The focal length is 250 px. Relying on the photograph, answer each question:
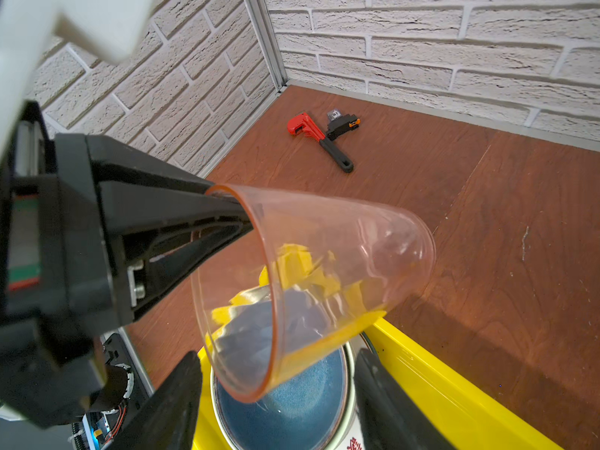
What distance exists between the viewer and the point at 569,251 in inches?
14.53

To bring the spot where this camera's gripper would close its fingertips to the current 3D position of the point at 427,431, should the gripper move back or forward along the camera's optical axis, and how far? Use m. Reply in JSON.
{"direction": "back", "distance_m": 0.032}

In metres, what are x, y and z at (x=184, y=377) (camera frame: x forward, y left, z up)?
(0.077, 0.036, -0.045)

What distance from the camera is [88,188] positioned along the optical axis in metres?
0.075

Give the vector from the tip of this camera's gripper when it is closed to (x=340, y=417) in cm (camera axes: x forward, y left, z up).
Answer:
(12.7, -4.3, -10.4)

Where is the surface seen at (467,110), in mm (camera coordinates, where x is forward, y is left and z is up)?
(533, -330, 215)

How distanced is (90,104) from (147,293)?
1.840ft

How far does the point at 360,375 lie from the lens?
9.0 cm

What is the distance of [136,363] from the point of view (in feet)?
1.449

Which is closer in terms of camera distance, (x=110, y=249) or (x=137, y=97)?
(x=110, y=249)

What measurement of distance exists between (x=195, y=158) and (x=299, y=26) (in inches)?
16.55

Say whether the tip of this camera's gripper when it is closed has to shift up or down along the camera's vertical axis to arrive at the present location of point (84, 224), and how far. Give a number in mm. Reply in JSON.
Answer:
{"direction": "up", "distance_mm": 49}

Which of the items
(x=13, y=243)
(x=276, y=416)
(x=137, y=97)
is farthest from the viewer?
(x=137, y=97)

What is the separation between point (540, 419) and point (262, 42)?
868mm

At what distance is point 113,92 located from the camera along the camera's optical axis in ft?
1.585

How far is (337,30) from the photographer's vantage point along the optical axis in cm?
57.2

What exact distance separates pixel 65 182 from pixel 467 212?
489mm

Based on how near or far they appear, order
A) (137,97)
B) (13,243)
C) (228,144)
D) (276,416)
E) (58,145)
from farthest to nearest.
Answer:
(228,144) → (137,97) → (276,416) → (58,145) → (13,243)

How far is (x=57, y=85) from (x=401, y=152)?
656mm

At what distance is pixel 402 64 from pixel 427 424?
0.625m

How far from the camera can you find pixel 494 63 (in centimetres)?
45.1

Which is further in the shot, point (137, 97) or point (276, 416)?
point (137, 97)

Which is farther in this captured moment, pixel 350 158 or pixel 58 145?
pixel 350 158

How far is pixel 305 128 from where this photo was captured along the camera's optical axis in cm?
60.0

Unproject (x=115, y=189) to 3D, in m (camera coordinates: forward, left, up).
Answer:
(0.079, 0.062, 0.011)

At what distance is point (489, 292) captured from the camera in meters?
0.369

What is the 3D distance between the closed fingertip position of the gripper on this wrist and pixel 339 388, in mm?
178
